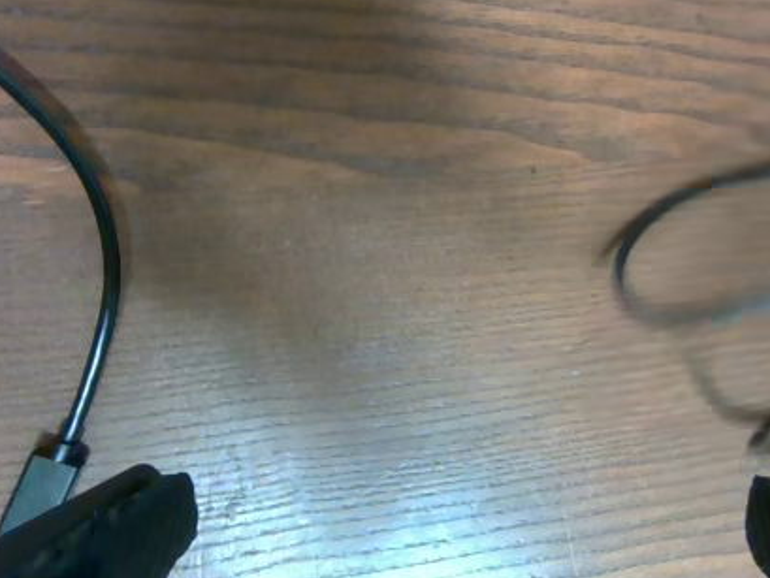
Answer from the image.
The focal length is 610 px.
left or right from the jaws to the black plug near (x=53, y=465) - Left
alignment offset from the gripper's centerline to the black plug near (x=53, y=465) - 0.13 metres left and 0.06 metres down
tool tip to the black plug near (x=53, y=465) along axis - 0.07 metres
